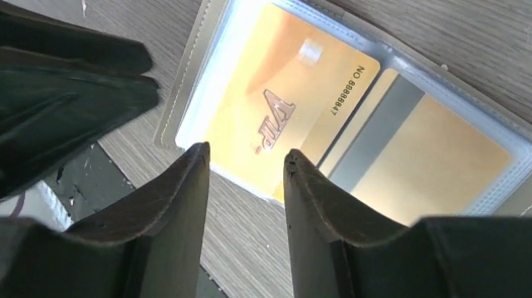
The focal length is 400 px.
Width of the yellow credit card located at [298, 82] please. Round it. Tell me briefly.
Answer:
I'd put it at 5 cm.
